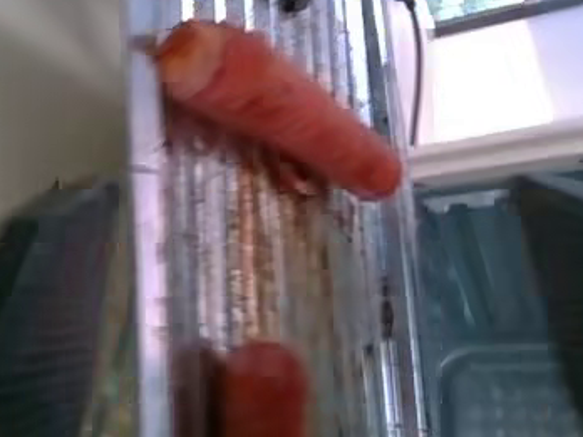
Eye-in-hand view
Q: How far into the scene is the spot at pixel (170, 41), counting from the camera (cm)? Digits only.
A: 11.7
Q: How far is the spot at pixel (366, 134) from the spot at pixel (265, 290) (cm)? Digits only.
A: 5.2
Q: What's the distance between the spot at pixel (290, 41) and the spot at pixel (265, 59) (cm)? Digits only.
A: 5.5
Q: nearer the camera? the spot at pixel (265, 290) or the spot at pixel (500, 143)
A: spot at pixel (265, 290)
